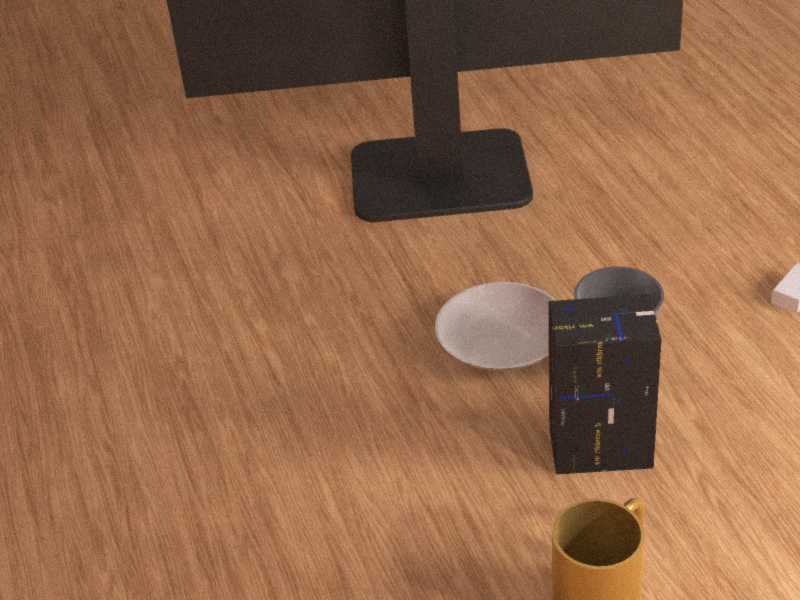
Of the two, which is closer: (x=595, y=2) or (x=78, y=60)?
(x=595, y=2)

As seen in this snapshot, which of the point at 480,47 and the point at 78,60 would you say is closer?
the point at 480,47

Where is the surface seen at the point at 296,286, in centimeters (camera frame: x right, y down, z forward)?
(-11.9, -1.6, 159.6)

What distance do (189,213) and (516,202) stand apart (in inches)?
15.98

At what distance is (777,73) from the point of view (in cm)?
187.4

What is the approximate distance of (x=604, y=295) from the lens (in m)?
1.446

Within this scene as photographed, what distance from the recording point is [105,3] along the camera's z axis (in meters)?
2.181

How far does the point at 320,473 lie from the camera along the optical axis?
136.6cm

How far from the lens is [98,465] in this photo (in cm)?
139.8

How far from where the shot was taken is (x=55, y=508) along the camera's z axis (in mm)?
1357

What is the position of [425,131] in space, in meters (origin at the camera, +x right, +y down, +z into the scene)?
(0.031, -0.202, 1.665)

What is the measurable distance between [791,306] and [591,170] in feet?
1.126

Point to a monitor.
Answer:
(432, 61)

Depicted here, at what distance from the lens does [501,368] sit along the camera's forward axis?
4.665 ft

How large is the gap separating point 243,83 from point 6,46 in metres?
0.628

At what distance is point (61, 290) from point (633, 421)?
0.707 meters

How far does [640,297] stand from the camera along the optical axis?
1.277m

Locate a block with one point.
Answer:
(788, 291)

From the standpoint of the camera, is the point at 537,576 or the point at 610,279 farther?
the point at 610,279
